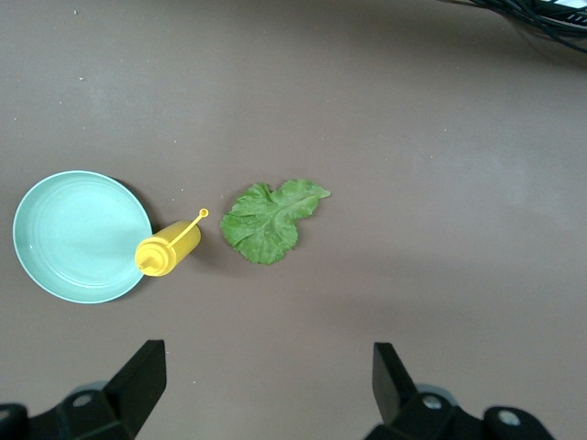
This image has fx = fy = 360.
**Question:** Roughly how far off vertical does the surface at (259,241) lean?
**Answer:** 84°

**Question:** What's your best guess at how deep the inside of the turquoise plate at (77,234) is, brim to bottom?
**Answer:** 1.9 centimeters

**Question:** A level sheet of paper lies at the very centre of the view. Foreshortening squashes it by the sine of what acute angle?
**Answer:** 81°

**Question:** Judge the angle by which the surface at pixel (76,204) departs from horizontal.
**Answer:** 3°

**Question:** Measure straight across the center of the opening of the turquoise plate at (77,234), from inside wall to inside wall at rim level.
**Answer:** 18.3 centimeters

